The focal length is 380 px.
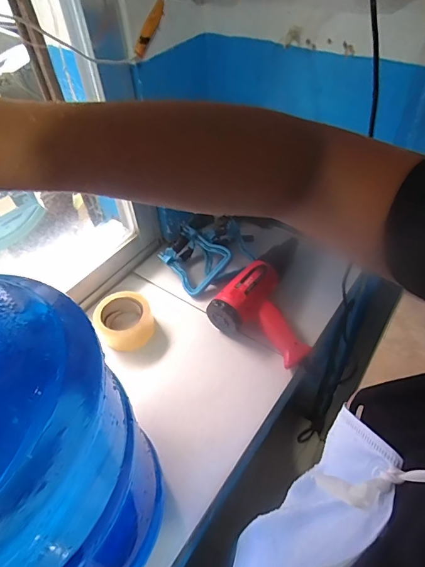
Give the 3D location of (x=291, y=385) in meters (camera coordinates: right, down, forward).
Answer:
(0.142, 0.184, 0.681)

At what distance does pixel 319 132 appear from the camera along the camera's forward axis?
26.6 centimetres

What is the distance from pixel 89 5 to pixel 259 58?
28.9 cm

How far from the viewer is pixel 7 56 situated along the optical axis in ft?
5.52

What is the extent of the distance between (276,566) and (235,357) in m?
0.41

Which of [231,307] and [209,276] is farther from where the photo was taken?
[209,276]

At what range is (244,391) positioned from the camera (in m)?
0.66

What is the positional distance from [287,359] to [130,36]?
588 mm

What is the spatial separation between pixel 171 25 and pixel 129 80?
149mm

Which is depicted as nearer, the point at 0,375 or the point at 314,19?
the point at 0,375

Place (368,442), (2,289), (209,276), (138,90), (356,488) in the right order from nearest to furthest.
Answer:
(356,488) → (368,442) → (2,289) → (138,90) → (209,276)

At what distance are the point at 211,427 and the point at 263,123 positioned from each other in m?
0.50

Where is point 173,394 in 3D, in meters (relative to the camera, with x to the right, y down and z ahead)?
(-0.068, 0.191, 0.650)

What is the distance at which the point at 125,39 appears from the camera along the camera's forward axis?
596 millimetres

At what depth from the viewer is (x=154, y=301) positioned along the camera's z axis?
2.562 feet

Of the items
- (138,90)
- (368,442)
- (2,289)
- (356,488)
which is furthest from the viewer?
(138,90)

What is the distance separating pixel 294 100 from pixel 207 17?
0.21 meters

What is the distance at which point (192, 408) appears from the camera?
64.0 centimetres

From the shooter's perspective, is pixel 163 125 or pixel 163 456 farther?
pixel 163 456

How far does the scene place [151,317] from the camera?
73.4cm

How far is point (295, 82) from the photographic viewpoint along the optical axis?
2.273 ft

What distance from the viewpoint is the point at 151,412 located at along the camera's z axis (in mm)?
627

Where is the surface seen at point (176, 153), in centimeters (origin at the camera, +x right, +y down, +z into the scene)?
(-2.5, -8.8, 25.6)
